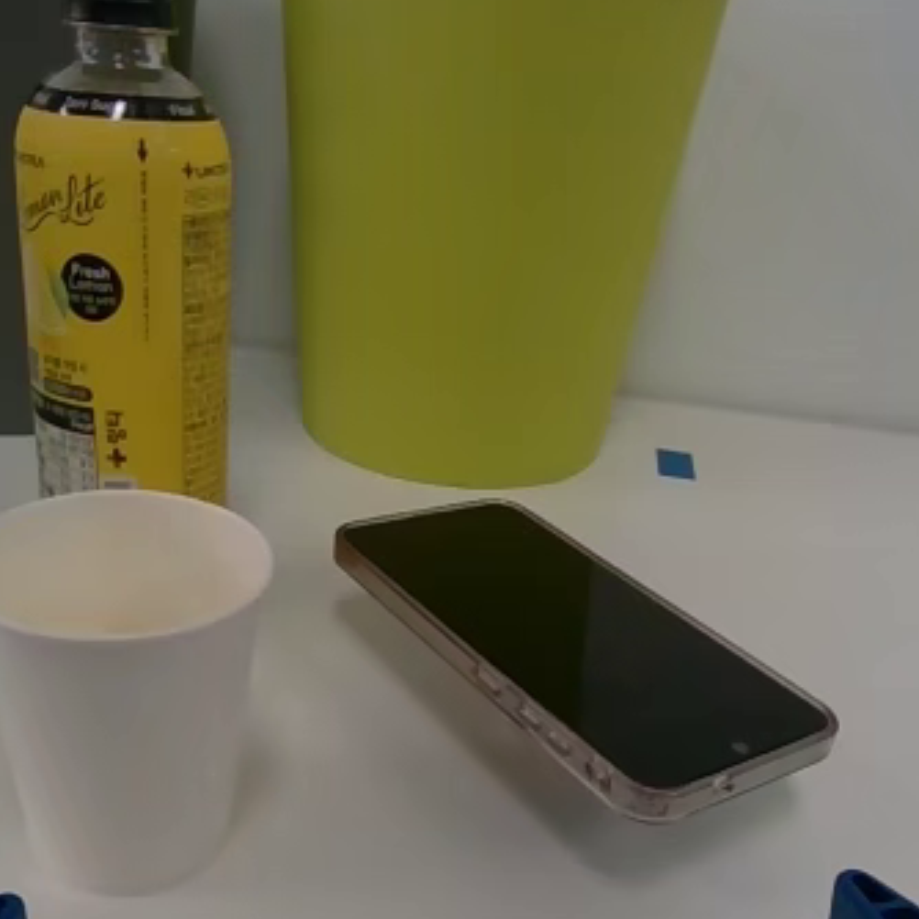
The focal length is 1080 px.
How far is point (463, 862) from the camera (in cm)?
29.2
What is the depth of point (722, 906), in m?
0.288
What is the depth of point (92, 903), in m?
0.265
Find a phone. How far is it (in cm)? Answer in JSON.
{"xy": [628, 694], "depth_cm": 30.2}
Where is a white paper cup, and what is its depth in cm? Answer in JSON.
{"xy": [116, 664], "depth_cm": 22.4}
